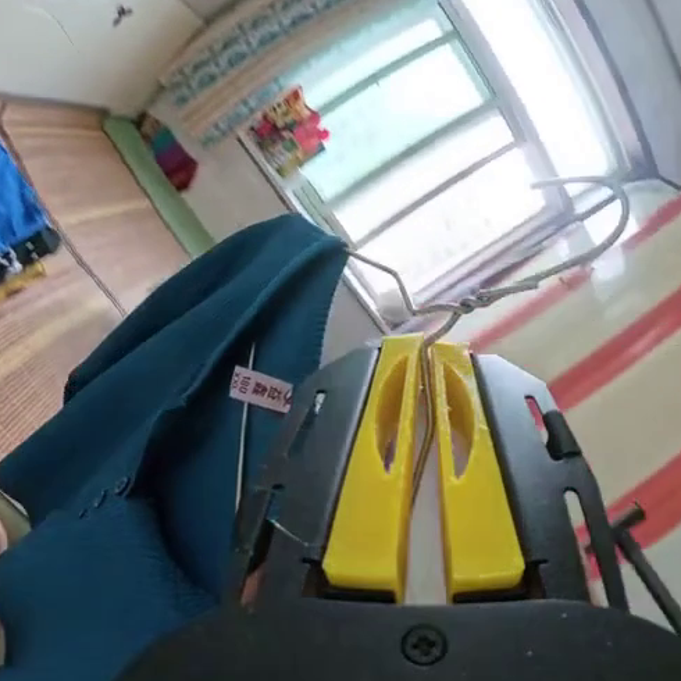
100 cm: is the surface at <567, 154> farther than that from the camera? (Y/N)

Y.

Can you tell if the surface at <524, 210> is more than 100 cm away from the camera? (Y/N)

Y.

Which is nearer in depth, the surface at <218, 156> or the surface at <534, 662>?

surface at <534, 662>

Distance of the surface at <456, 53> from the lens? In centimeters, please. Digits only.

197

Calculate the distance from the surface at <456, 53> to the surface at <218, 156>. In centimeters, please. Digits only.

154

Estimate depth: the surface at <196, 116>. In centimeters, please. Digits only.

183

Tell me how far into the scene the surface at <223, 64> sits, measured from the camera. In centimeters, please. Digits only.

172

